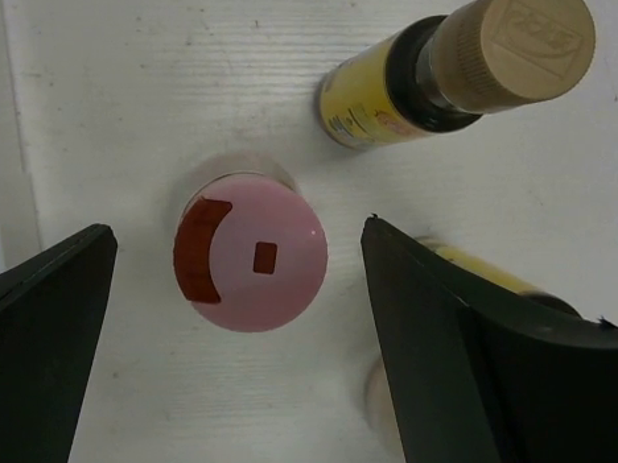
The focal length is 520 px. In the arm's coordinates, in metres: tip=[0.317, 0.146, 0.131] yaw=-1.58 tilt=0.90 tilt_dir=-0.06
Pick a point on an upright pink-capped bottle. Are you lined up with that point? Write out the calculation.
Upright pink-capped bottle: pixel (251, 253)
Spot straight below the gripper: (236, 233)
Gap right in the picture ≈ 0.004 m
Gap up in the picture ≈ -0.006 m
Picture right, in the arm's axes = (cos(yaw), sin(yaw)) = (cos(-1.58), sin(-1.58)) = (-0.009, -1.000)
Picture up, in the arm's axes = (-sin(yaw), cos(yaw)) = (1.000, -0.009)
Move = gap right * picture right + gap up * picture up = 0.004 * (-0.009, -1.000) + (-0.006) * (1.000, -0.009) = (-0.006, -0.004) m
Goal = tip + move = (0.317, 0.146) + (-0.006, -0.004) = (0.311, 0.142) m
Length of the move = sqrt((-0.006)^2 + (-0.004)^2) = 0.007 m
Lined up (within 0.02 m)? 0.007 < 0.02, so yes
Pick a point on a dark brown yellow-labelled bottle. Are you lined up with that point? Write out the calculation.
Dark brown yellow-labelled bottle: pixel (464, 65)
Spot straight below the gripper: (236, 233)
Gap right in the picture ≈ 0.054 m
Gap up in the picture ≈ 0.041 m
Picture right, in the arm's axes = (cos(yaw), sin(yaw)) = (cos(-1.58), sin(-1.58)) = (-0.009, -1.000)
Picture up, in the arm's axes = (-sin(yaw), cos(yaw)) = (1.000, -0.009)
Move = gap right * picture right + gap up * picture up = 0.054 * (-0.009, -1.000) + 0.041 * (1.000, -0.009) = (0.041, -0.054) m
Goal = tip + move = (0.317, 0.146) + (0.041, -0.054) = (0.358, 0.092) m
Length of the move = sqrt(0.041^2 + (-0.054)^2) = 0.068 m
Lined up (within 0.02 m)? 0.068 >= 0.02, so no
